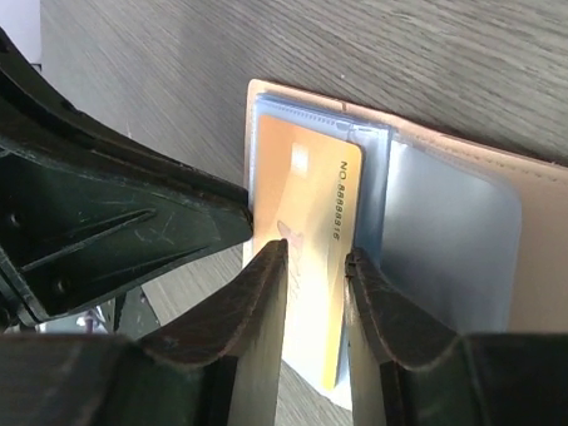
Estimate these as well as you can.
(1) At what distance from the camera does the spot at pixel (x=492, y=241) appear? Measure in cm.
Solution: about 11.5 centimeters
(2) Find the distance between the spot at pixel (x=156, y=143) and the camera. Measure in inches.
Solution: about 12.1 inches
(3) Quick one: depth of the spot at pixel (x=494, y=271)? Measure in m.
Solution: about 0.115 meters
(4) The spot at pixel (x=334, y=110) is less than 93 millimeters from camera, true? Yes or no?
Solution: no
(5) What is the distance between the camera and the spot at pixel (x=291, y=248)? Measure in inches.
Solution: about 6.8 inches
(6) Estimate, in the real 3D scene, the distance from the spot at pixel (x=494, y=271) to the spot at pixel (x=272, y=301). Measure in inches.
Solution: about 2.1 inches
